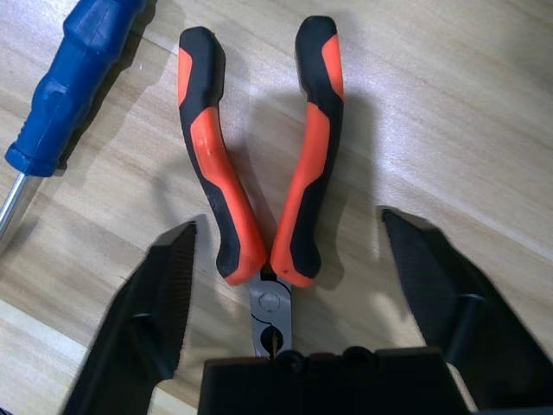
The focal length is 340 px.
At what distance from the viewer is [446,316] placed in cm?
8.4

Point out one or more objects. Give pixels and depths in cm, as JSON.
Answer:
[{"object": "pliers", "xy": [226, 181], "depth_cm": 12.2}]

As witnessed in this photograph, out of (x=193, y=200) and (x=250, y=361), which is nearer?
(x=250, y=361)

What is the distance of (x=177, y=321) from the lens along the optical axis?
0.096 metres

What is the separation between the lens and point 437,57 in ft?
0.403

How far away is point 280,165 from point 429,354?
8.7 cm

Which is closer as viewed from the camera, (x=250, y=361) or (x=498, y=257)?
(x=250, y=361)

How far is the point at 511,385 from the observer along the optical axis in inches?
2.61

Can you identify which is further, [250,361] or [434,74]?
[434,74]

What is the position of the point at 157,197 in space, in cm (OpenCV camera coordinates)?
(-4.9, -0.4, 14.5)

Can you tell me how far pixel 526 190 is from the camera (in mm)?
128

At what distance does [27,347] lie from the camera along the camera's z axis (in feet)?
0.530

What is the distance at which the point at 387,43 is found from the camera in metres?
0.124

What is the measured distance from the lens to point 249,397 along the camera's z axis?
2.42 inches

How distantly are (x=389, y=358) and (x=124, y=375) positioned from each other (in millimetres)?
57

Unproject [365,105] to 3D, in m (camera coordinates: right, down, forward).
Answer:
(0.036, -0.039, 0.129)

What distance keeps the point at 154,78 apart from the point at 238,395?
12.2 centimetres

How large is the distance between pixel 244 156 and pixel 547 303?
0.133 metres
